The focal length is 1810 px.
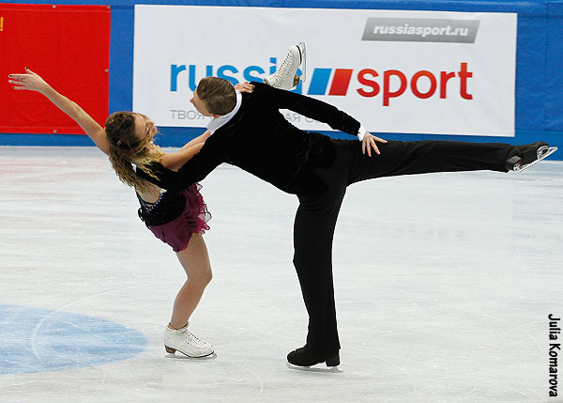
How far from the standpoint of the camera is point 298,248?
833 cm

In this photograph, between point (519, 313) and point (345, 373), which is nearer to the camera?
point (345, 373)

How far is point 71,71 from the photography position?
31.2 metres

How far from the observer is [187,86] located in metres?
30.6

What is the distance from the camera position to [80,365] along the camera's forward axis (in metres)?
8.48

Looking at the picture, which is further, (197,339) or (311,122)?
(311,122)

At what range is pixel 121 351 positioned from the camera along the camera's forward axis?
352 inches

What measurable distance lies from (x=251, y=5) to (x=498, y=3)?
14.0ft

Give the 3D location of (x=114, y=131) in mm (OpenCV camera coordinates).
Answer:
(-744, -308, 8031)

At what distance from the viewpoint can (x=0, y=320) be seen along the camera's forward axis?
9969 mm

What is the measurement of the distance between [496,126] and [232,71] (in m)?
4.55

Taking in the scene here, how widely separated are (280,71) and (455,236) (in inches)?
290

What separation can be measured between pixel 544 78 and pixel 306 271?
22.8 metres

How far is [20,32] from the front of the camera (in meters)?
30.7

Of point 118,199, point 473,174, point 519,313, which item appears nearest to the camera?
point 519,313

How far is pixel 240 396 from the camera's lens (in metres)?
7.66

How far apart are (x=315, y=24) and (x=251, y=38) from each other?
1.11 metres

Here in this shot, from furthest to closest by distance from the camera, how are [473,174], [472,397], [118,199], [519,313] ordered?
[473,174] → [118,199] → [519,313] → [472,397]

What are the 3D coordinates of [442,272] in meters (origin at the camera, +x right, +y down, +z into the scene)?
(1.15, 0.51, 12.92)

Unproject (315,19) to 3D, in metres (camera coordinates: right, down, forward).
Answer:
(0.58, -3.07, 30.50)

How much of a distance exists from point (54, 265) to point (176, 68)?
17.9 meters

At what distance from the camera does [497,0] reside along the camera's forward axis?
102 feet

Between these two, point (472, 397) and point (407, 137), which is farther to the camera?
point (407, 137)
